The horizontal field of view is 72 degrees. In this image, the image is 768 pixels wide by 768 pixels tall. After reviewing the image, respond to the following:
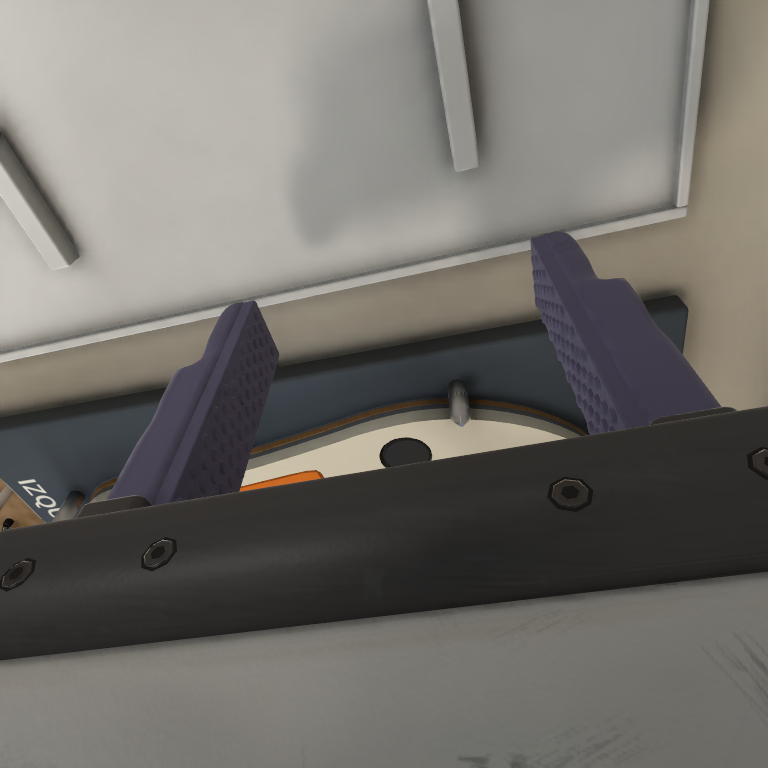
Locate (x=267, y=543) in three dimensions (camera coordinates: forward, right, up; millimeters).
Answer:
(64, -14, -19)

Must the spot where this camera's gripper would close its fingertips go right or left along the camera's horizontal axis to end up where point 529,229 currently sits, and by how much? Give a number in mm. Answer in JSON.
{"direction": "right", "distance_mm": 50}

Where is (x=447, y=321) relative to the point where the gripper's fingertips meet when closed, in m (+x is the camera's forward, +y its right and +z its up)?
(0.072, 0.024, 0.003)

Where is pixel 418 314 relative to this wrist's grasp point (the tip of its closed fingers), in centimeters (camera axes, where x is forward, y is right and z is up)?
(7.1, 1.1, 0.5)

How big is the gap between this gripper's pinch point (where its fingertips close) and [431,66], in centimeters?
7.5

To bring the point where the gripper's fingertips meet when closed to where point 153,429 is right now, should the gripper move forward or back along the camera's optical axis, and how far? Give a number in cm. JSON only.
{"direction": "back", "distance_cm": 3.9}

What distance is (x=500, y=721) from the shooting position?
0.140 ft

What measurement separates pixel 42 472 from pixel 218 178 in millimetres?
184

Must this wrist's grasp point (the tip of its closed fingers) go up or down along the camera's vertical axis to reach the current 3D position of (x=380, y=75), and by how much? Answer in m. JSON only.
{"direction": "up", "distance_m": 0.071}

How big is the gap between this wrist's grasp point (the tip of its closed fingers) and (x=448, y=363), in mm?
74

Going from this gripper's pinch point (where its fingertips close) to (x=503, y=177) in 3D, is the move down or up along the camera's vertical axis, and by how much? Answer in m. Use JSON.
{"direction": "up", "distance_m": 0.047}

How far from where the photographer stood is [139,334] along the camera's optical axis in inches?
9.11

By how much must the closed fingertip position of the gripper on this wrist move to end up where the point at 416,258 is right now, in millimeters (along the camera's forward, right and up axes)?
(50, 9, 24)

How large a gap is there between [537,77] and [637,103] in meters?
0.033

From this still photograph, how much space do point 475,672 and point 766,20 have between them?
0.662 ft

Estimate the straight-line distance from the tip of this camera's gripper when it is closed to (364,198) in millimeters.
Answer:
56

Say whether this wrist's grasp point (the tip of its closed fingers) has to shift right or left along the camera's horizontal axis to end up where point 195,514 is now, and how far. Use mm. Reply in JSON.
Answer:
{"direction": "left", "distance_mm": 28}

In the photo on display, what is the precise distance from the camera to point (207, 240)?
0.650ft

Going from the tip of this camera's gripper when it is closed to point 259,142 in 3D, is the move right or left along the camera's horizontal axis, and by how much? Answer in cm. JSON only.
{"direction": "left", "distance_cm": 4.5}

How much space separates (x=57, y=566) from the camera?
69 millimetres
